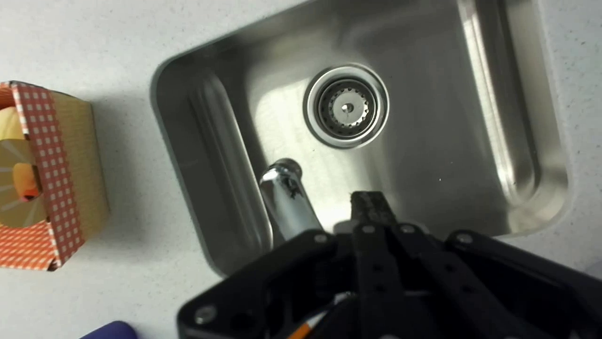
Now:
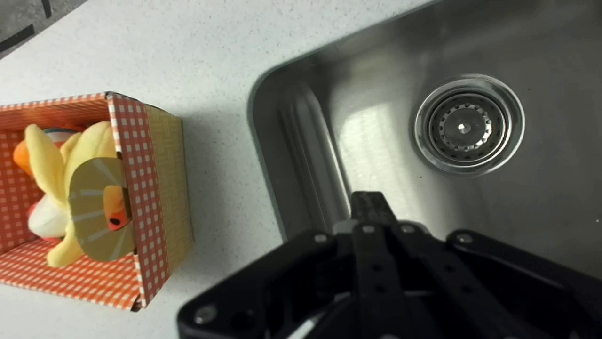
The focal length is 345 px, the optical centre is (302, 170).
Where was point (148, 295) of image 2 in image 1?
[63, 257]
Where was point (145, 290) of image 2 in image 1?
[60, 252]
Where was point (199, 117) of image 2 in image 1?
[107, 102]
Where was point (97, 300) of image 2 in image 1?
[15, 265]
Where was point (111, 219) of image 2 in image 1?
[25, 195]
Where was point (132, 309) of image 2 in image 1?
[49, 269]
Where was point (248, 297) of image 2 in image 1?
on the gripper
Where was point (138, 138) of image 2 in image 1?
[45, 121]
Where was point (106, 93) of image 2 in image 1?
[10, 82]
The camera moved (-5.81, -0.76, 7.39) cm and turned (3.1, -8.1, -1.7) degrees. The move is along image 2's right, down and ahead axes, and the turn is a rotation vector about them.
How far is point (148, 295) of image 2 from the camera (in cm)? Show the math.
In image 1: (63, 257)
Lens distortion: small
Without the rotation = (63, 257) rotated by (-3.1, 8.1, 1.7) degrees = (124, 263)
Disparity in y = 263 - 295 = -32 px
Pixels from centre = 263 - 170 = 93 px
Depth = (focal length * move down - pixels from centre * move ahead) / disparity = (345 * (-0.76) - 93 * 7.39) / (-32) = (-262.2 - 687.27) / (-32) = -949.47 / (-32) = 29.7 cm
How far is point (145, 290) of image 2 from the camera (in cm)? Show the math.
In image 1: (60, 252)
Lens distortion: small
Without the rotation = (60, 252) rotated by (-3.1, 8.1, 1.7) degrees = (122, 258)
Disparity in y = 258 - 290 = -32 px
Pixels from centre = 258 - 170 = 88 px
Depth = (focal length * move down - pixels from centre * move ahead) / disparity = (345 * (-0.76) - 88 * 7.39) / (-32) = (-262.2 - 650.32) / (-32) = -912.52 / (-32) = 28.5 cm
